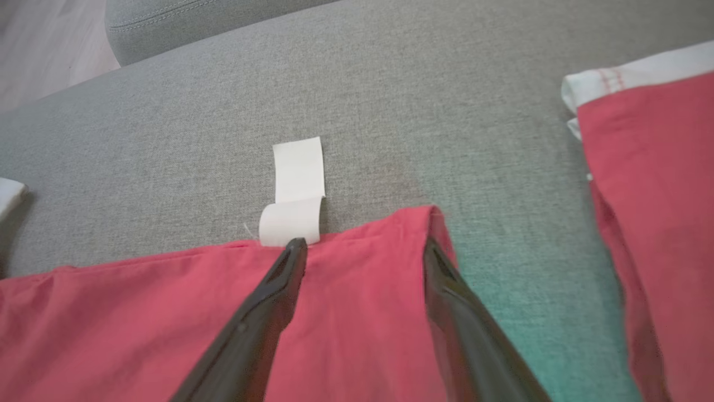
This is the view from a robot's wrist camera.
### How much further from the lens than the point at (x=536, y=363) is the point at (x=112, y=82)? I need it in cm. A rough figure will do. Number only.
12

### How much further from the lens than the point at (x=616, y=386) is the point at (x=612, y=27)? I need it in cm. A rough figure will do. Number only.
5

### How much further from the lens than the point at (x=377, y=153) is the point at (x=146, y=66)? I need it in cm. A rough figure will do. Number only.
9

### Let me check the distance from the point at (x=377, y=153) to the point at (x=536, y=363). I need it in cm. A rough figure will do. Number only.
11

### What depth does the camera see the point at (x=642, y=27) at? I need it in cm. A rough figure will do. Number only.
14

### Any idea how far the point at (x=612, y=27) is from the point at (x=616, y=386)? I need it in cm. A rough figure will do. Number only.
17

